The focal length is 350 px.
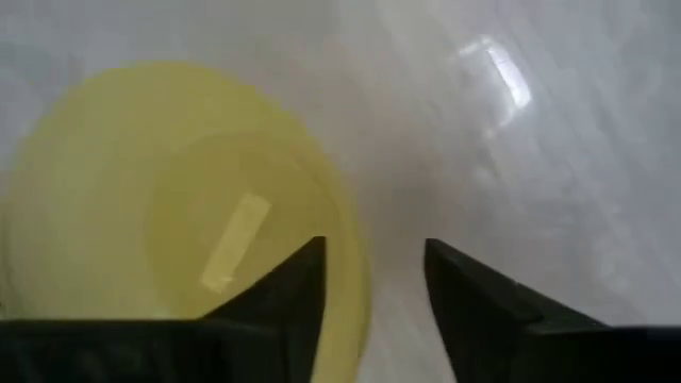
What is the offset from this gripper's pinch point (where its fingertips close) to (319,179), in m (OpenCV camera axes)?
(-0.021, -0.024, 0.032)

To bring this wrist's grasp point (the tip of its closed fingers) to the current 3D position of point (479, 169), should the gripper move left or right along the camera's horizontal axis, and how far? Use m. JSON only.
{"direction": "right", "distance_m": 0.040}

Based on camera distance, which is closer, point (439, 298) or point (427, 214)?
point (439, 298)

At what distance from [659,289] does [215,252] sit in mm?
171

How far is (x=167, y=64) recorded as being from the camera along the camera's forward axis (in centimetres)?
15.3

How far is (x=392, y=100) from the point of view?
0.131 m

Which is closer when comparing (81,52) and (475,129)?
(475,129)

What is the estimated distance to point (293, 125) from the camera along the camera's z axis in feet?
0.468

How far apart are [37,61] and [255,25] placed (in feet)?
0.396

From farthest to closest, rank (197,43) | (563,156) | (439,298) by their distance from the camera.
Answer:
(197,43), (563,156), (439,298)

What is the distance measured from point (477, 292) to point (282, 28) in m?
0.123

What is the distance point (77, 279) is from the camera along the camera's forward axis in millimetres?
174

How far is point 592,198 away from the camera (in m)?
0.119

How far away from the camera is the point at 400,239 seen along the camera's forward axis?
13.6 cm

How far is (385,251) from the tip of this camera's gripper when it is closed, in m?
0.030

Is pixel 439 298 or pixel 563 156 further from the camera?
pixel 563 156

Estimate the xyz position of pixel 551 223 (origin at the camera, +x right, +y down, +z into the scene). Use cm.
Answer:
(7.5, 1.1, 12.3)

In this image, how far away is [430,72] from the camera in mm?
127

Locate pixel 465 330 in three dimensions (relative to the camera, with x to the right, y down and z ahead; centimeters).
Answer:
(2.7, 3.1, 7.5)

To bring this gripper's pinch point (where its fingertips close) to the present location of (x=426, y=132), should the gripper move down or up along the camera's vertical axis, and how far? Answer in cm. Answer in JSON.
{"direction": "up", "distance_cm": 4.1}

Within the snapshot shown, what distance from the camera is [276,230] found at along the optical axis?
0.481 ft

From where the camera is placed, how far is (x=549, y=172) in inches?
4.77

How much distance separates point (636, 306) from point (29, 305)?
10.86 inches

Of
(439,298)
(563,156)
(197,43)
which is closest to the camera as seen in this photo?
(439,298)

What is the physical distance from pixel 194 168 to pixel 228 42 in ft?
0.188

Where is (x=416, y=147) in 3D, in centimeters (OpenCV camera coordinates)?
(2.8, -1.7, 13.1)

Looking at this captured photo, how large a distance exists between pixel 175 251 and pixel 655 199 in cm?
19.3
